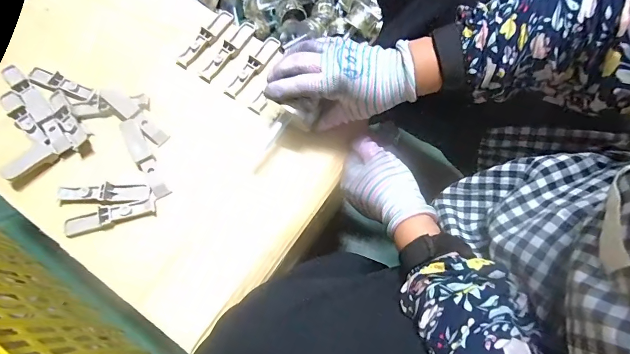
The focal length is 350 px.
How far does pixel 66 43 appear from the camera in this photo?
0.491 meters

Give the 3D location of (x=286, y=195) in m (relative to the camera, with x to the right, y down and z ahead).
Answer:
(-0.034, 0.022, 0.415)

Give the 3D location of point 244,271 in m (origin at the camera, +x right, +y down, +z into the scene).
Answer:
(-0.078, 0.104, 0.386)

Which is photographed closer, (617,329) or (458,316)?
(617,329)

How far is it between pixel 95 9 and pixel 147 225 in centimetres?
34.7

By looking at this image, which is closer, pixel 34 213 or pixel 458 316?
pixel 458 316

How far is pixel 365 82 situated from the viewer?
0.346 m

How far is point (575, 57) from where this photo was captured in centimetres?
29.6

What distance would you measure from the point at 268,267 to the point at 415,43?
0.282 m

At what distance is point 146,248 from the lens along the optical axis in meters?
0.385

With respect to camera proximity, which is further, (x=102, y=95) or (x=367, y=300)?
(x=367, y=300)

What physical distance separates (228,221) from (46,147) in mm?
228

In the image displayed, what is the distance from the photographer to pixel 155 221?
1.293 feet

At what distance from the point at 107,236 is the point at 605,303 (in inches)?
16.98

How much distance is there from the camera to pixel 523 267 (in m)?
0.309

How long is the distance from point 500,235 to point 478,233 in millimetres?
65

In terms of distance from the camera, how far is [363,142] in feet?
1.321

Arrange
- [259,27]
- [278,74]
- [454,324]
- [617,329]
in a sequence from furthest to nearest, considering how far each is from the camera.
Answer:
[259,27] > [278,74] > [454,324] > [617,329]

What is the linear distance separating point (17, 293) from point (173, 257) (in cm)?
23.4

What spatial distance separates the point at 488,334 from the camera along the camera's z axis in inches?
10.35

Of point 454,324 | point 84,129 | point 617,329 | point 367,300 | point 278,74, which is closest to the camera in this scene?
point 617,329

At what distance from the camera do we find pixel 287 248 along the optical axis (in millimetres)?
398

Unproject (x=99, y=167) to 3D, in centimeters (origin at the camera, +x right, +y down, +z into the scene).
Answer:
(-25.0, -1.1, 40.6)
